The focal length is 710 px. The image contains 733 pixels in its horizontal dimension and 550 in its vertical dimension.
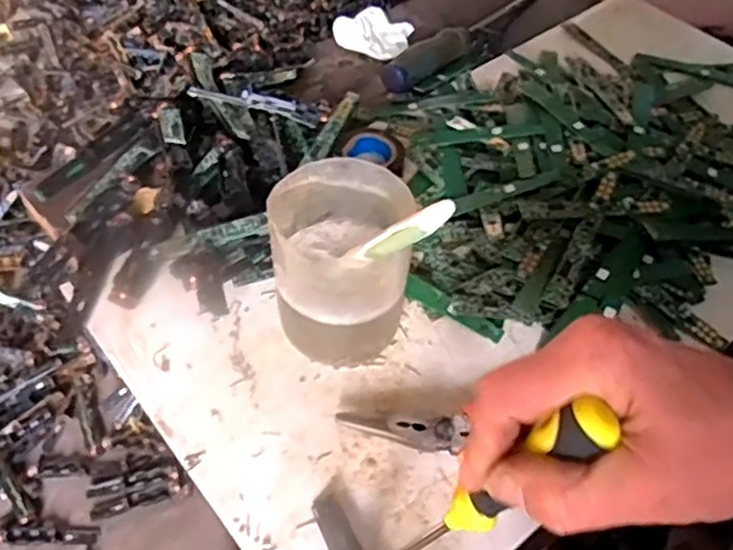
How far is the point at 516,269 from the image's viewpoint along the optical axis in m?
0.450

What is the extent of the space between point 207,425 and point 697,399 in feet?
0.820

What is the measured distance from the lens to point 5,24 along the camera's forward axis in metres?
1.217

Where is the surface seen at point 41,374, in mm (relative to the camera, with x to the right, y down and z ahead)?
(-402, 123, 863)

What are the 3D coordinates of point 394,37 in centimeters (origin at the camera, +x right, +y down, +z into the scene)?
(2.5, -21.4, 63.4)

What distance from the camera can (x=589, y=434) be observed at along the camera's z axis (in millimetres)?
246

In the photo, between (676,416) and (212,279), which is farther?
(212,279)

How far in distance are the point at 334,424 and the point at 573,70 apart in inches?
14.77

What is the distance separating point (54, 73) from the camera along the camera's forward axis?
119.0 cm

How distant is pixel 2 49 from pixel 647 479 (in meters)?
1.281

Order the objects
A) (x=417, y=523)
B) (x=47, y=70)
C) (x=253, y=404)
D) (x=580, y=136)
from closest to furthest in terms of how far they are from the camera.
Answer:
(x=417, y=523) < (x=253, y=404) < (x=580, y=136) < (x=47, y=70)

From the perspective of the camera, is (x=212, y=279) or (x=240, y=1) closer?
(x=212, y=279)

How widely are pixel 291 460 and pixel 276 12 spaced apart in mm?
1081

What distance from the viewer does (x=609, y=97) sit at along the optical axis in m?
0.540

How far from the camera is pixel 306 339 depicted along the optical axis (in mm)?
404

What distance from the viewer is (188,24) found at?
3.987 ft

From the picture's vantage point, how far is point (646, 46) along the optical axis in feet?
2.072

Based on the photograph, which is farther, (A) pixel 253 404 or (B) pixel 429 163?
(B) pixel 429 163

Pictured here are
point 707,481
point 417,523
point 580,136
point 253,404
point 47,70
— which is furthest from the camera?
point 47,70

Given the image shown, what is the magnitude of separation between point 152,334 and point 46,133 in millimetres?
835

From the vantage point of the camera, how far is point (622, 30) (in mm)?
640

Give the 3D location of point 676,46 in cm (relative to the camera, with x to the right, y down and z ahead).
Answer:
(27.5, -20.3, 63.3)

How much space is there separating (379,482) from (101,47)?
107.3cm
